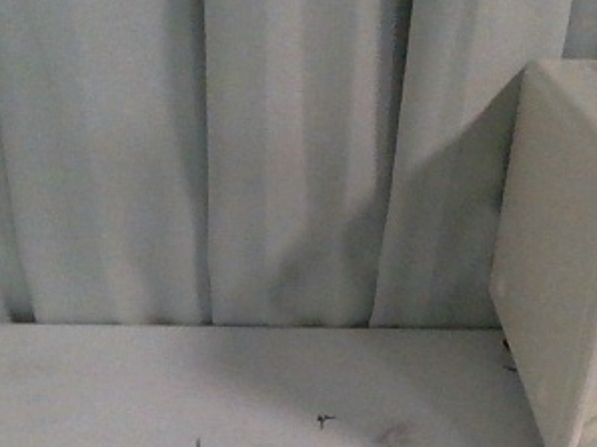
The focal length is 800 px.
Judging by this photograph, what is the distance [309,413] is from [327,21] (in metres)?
0.240

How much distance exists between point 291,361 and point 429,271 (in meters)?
0.116

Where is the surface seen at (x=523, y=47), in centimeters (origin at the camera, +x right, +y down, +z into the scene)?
(13.5, -10.4, 48.8)

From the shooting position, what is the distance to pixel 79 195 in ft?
1.751

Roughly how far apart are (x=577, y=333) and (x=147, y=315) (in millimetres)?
313

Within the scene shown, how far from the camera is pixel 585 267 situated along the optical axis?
39.4 cm

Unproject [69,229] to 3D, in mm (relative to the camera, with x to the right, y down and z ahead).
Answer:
(-156, 5, 547)

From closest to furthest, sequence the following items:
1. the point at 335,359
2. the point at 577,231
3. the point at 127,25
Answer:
the point at 577,231 < the point at 127,25 < the point at 335,359

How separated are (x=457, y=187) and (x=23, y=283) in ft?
1.036

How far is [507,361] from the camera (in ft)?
1.803

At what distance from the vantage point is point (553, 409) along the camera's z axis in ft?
1.413

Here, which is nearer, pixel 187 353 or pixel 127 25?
pixel 127 25

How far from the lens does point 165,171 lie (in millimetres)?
529

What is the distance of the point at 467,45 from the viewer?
0.483 meters

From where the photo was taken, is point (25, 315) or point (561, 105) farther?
point (25, 315)

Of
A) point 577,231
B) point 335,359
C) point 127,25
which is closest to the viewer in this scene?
point 577,231

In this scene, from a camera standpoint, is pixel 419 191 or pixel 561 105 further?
pixel 419 191

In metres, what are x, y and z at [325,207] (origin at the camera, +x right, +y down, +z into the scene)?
(0.018, -0.010, 0.539)

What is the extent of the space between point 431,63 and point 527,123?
2.69 inches

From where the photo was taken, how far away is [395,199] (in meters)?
0.533

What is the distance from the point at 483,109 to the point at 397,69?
59 mm

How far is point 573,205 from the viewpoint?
0.414 m

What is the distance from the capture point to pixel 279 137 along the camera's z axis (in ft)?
1.679
